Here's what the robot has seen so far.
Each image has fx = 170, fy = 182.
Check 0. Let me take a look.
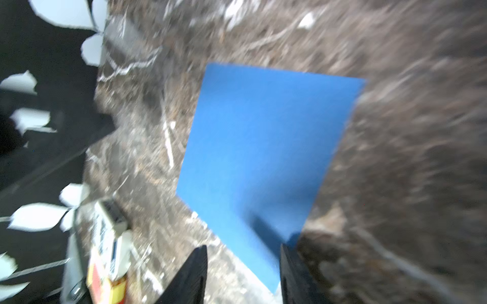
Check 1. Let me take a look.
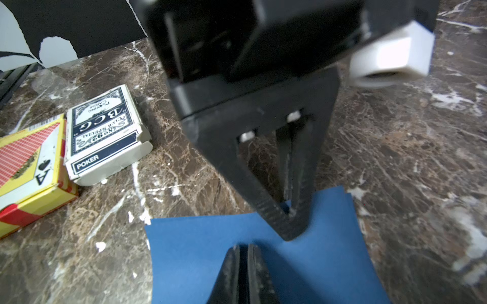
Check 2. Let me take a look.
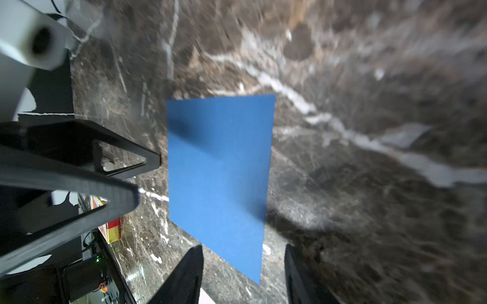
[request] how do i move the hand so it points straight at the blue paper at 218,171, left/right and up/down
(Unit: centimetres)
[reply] Left: 1.8cm / up: 1.8cm
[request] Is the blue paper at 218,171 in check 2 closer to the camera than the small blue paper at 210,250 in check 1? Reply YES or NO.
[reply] NO
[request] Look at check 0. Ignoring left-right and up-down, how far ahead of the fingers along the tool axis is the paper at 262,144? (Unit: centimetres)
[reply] 3.9cm
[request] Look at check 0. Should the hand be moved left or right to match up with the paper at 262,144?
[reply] Right
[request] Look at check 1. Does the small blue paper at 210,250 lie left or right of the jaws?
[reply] Left
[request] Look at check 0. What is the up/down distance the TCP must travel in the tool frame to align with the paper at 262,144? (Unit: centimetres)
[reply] Up: 4.5cm
